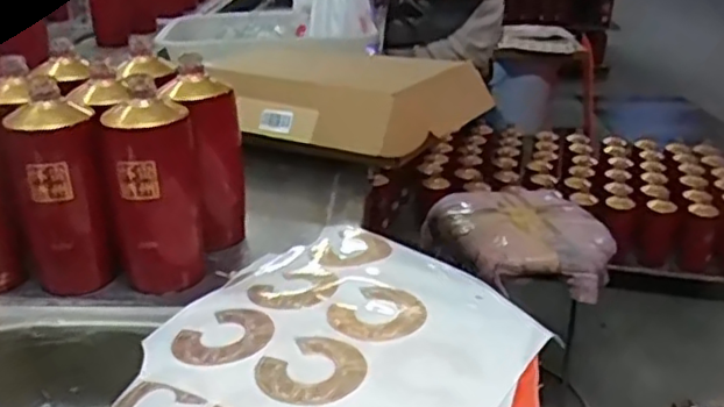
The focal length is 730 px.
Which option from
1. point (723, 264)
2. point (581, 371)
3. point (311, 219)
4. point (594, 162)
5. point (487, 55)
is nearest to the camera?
point (311, 219)

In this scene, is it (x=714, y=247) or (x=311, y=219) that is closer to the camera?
(x=311, y=219)

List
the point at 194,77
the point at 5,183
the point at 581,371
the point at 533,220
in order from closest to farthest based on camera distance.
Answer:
the point at 5,183, the point at 194,77, the point at 533,220, the point at 581,371

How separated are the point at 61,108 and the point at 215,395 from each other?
0.302m

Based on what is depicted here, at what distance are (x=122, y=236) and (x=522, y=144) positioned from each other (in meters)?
1.730

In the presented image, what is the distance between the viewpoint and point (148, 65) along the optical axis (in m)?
0.812

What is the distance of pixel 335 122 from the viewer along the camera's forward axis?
932 millimetres

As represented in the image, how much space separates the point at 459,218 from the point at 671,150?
3.721 feet

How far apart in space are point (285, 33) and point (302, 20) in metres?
0.044

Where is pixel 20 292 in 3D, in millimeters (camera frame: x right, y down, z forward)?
(-330, 86, 703)

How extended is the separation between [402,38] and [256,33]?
1026mm

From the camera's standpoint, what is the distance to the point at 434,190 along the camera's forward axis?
1.946m

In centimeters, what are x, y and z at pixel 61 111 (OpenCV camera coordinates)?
(-26.8, -8.2, 64.9)

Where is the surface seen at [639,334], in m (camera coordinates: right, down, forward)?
(0.674, 0.318, 1.770)

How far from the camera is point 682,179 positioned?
2070 millimetres

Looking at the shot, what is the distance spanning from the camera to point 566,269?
122.7 cm

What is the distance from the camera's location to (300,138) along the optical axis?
957mm

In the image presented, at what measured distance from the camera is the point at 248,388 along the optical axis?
1.772 ft

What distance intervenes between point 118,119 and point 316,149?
34.4cm

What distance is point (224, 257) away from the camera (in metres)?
0.764

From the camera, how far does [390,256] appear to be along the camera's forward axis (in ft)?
2.416

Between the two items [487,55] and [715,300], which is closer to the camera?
[715,300]
